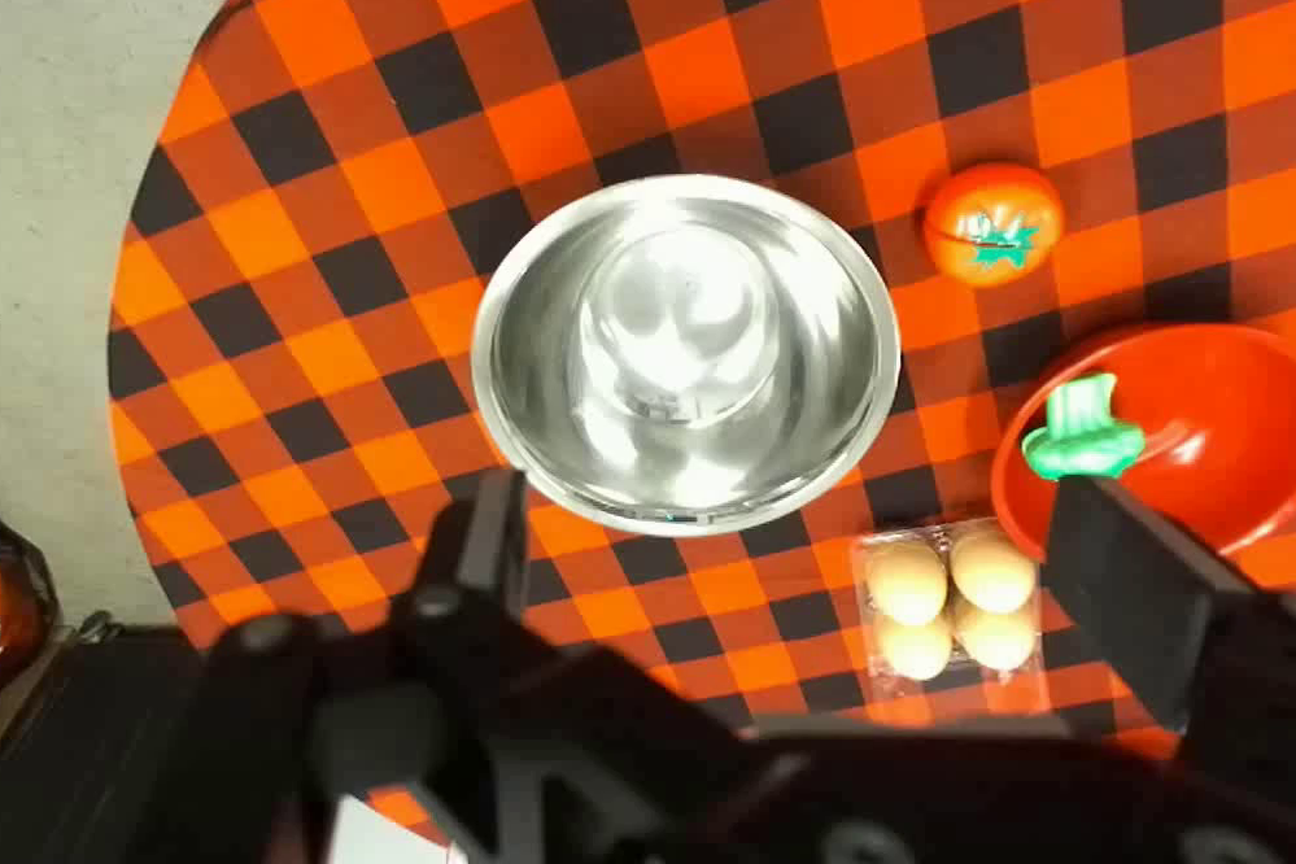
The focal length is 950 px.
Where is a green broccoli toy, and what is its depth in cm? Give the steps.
Position in the image: (1083, 431)
Edges: (1028, 463), (1115, 417)
Apparent size = √((1115 - 1028)² + (463 - 417)²) = 98 px
Real size ≈ 5.3 cm
Depth = focal length · real size / apparent size = 950 · 5.3 / 98 = 51.4 cm
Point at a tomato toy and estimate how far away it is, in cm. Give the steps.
Position in the image: (993, 223)
Edges: (974, 168), (1013, 279)
Apparent size = √((1013 - 974)² + (279 - 168)²) = 118 px
Real size ≈ 5.6 cm
Depth = focal length · real size / apparent size = 950 · 5.6 / 118 = 45.1 cm
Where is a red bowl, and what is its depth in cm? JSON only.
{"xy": [1252, 423], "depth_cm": 51.1}
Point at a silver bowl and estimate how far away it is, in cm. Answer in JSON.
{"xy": [681, 318], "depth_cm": 51.3}
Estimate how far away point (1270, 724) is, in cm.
9.0
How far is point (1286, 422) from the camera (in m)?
0.50
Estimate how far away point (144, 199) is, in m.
0.51
